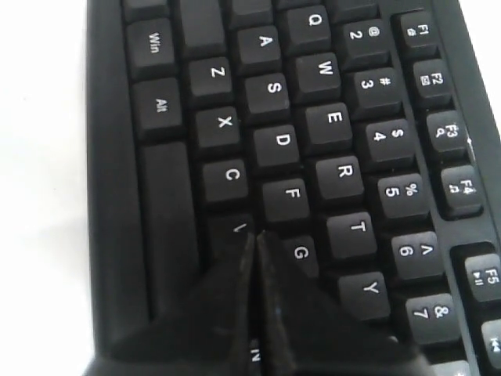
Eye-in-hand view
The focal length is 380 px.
1. Which way and how far, on each of its three axes, should the hand travel to reach the keyboard at (x=274, y=87)? (in m) No need to be exact. Number only. Count left and up and forward as positive.
[-0.01, 0.05, 0.04]
